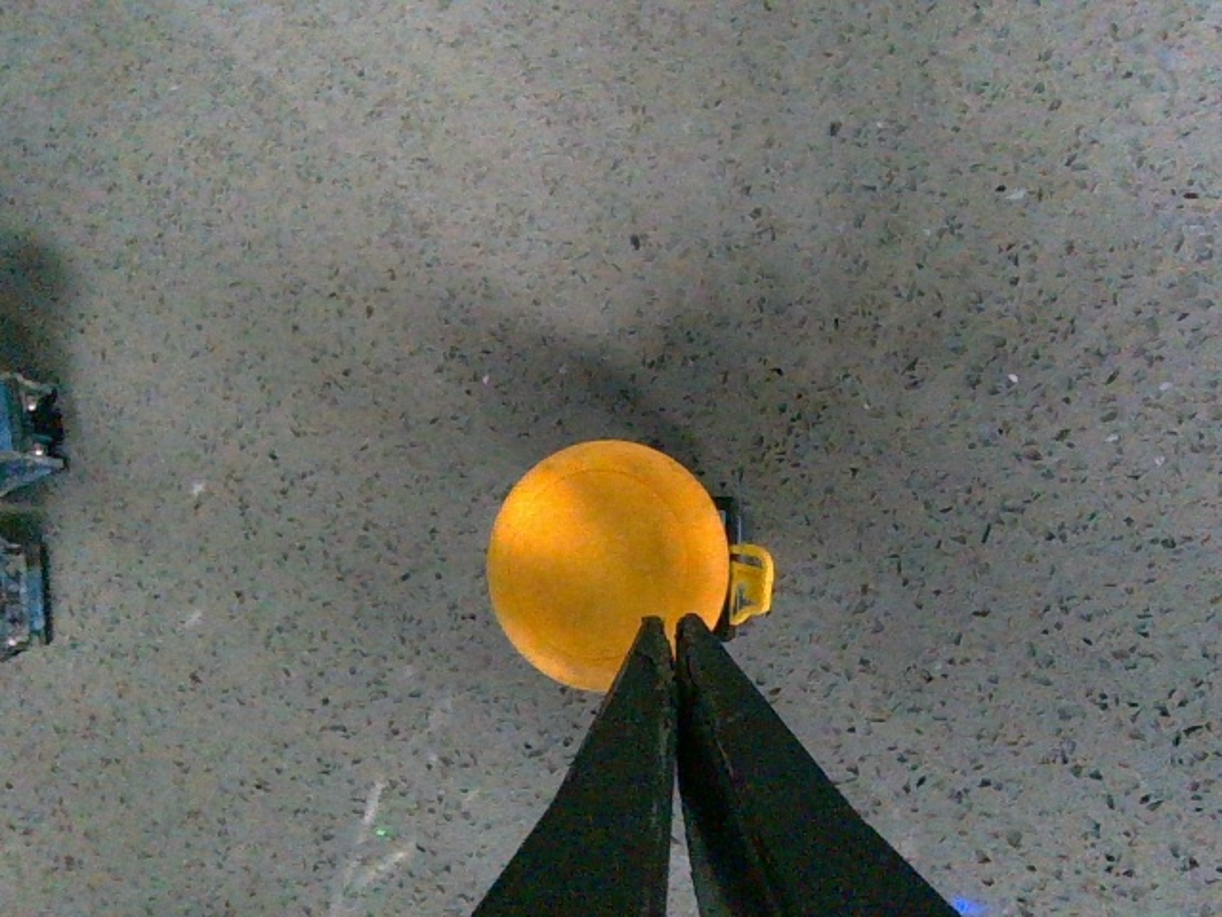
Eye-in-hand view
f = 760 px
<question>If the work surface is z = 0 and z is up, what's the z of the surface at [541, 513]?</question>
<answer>around 72 millimeters</answer>
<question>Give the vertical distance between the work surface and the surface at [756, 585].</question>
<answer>around 35 millimeters</answer>
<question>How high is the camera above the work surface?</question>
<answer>around 178 millimeters</answer>
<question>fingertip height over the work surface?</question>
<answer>around 77 millimeters</answer>
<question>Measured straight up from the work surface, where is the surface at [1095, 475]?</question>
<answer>around 0 millimeters</answer>
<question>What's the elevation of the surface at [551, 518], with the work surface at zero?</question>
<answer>around 72 millimeters</answer>
